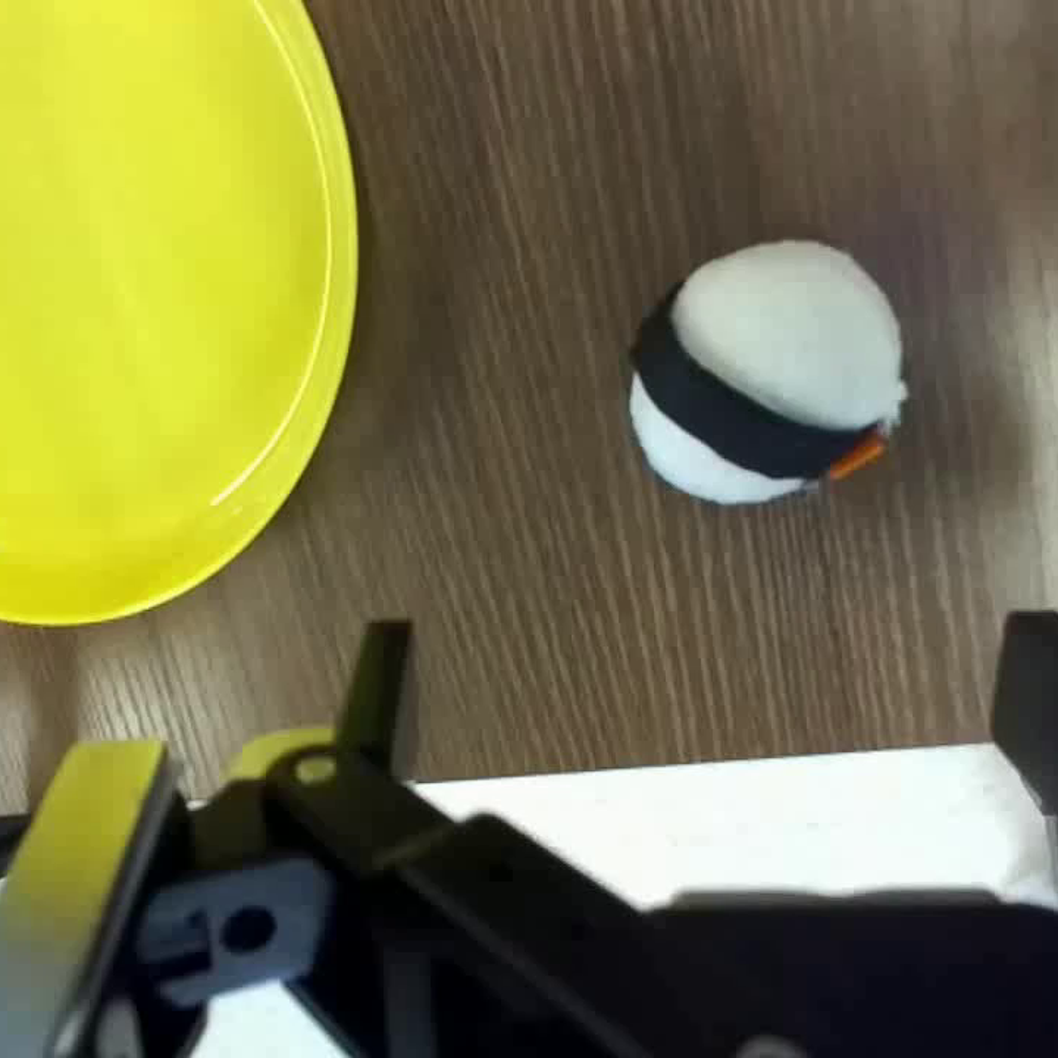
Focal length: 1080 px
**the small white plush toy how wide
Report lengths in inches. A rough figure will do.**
Approx. 2 inches

